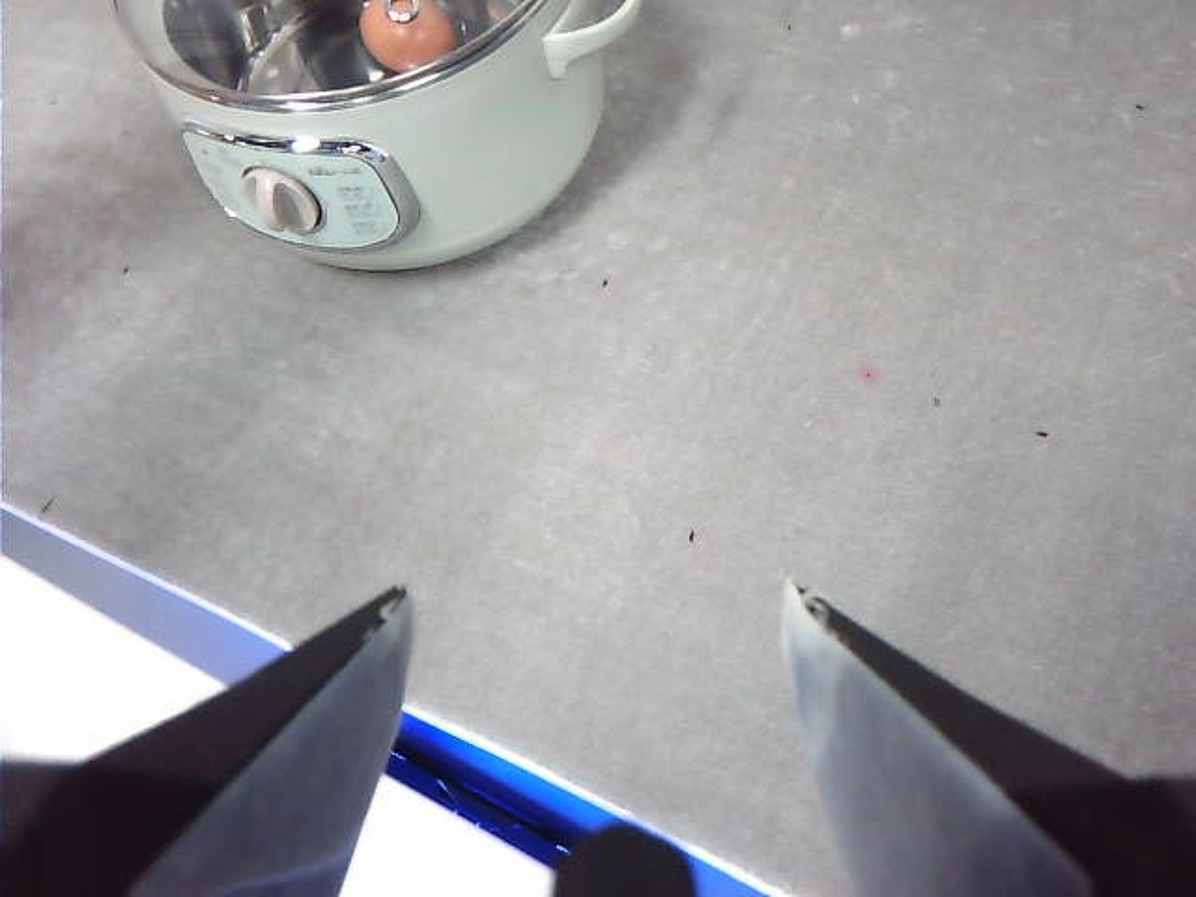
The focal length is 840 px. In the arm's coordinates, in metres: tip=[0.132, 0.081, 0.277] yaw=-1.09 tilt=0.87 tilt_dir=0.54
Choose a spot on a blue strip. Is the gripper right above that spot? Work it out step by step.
Blue strip: pixel (469, 767)
Spot straight below the gripper: (646, 796)
Error right in the image ~ -0.080 m
Error up in the image ~ 0.013 m
Image right, in the arm's axes = (cos(yaw), sin(yaw)) = (cos(-1.09), sin(-1.09)) = (0.462, -0.887)
Image up, in the arm's axes = (-sin(yaw), cos(yaw)) = (0.887, 0.462)
Move = error right * image right + error up * image up = -0.080 * (0.462, -0.887) + 0.013 * (0.887, 0.462) = (-0.025, 0.077) m
Goal = tip + move = (0.132, 0.081) + (-0.025, 0.077) = (0.107, 0.158) m
Length of the move = sqrt((-0.025)**2 + 0.077**2) = 0.081 m
Lined up (within 0.02 m)? 0.081 >= 0.02, so no
